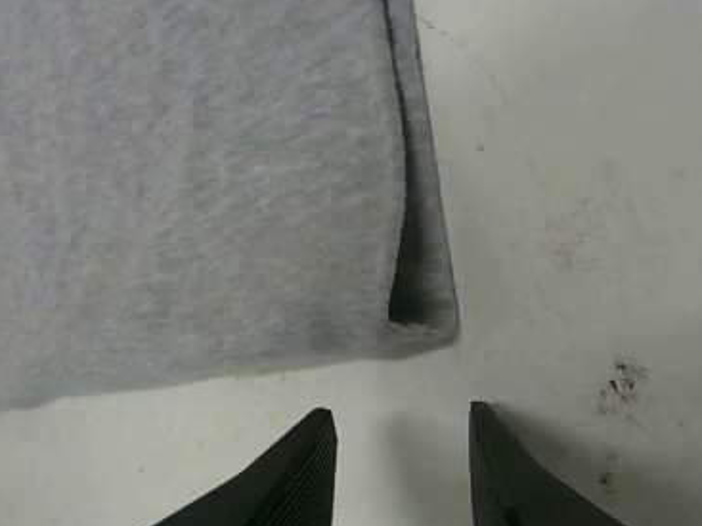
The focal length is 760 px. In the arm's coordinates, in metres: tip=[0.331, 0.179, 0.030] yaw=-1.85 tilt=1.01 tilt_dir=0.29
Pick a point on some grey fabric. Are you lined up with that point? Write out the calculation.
Grey fabric: at (140, 157)
Going straight down, the gripper lands at: (440, 413)
Error right in the image ≈ -0.107 m
Error up in the image ≈ 0.063 m
Image right, in the arm's axes = (cos(yaw), sin(yaw)) = (cos(-1.85), sin(-1.85)) = (-0.276, -0.961)
Image up, in the arm's axes = (-sin(yaw), cos(yaw)) = (0.961, -0.276)
Move = error right * image right + error up * image up = -0.107 * (-0.276, -0.961) + 0.063 * (0.961, -0.276) = (0.090, 0.085) m
New position = tip + move = (0.331, 0.179) + (0.090, 0.085) = (0.421, 0.264) m
Distance to move = sqrt(0.090^2 + 0.085^2) = 0.124 m
Lined up (within 0.02 m)? 0.124 >= 0.02, so no
